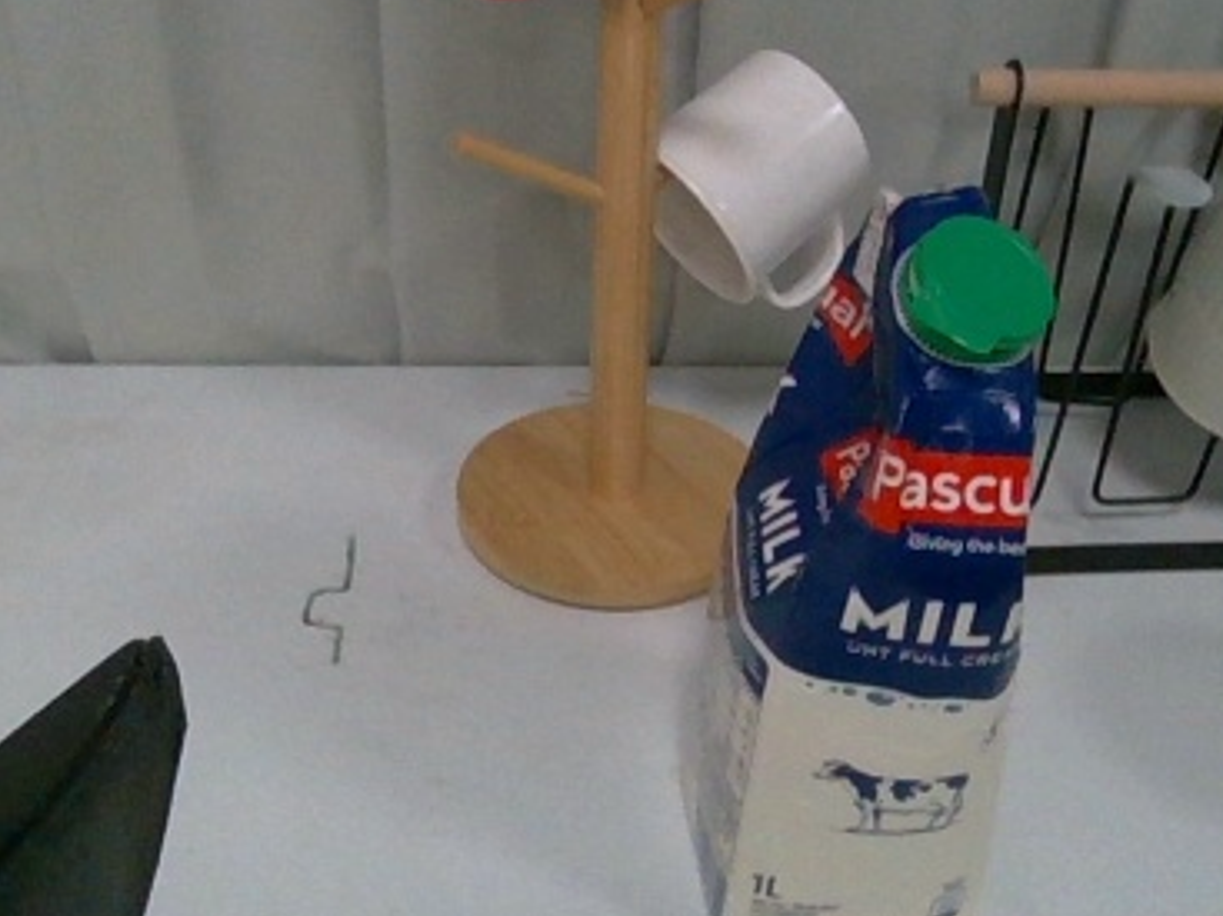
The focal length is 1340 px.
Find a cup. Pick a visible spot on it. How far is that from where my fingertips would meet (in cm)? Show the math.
Where the fingertips would meet: pixel (697, 653), depth ~ 10.2 cm
Cup: pixel (761, 161), depth ~ 46.3 cm
Forward = object depth - fingertip depth = 46.3 - 10.2 = 36.1 cm
Right of the fingertips ~ 5.4 cm
Down from the fingertips ~ -9.5 cm
Straight-line distance = sqrt(forward**2 + right**2 + down**2) = sqrt(36.1**2 + 5.4**2 + (-9.5)**2) = 37.7 cm
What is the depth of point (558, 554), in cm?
49.7
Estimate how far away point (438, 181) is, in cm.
55.5
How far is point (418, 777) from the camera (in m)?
0.420
